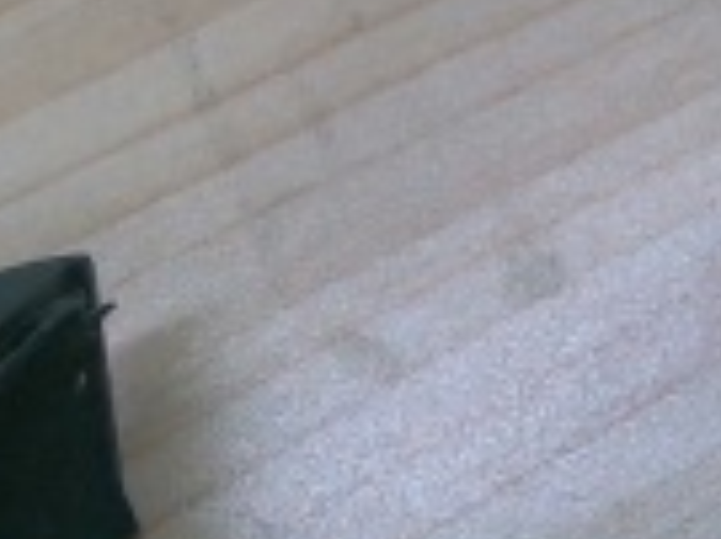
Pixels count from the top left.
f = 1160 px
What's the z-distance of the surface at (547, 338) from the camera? Close to 10.4 cm.
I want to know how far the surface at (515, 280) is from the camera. I'd estimate 10.6 cm.
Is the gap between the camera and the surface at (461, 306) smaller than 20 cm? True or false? True.
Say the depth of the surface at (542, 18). Close to 11.4 cm.
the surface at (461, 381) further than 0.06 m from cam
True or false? True.
